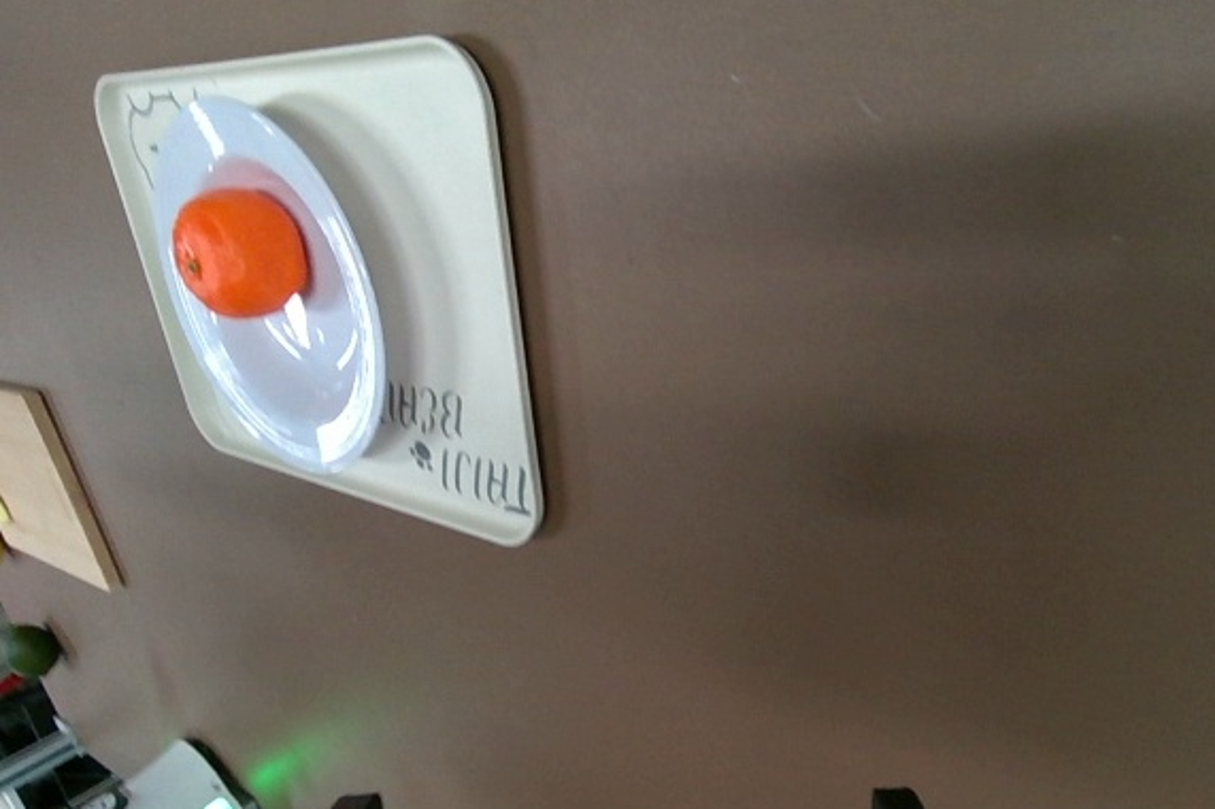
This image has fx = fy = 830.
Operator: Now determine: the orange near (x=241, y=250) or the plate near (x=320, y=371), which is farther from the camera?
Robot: the plate
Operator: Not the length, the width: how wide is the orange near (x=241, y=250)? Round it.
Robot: ~0.07 meters
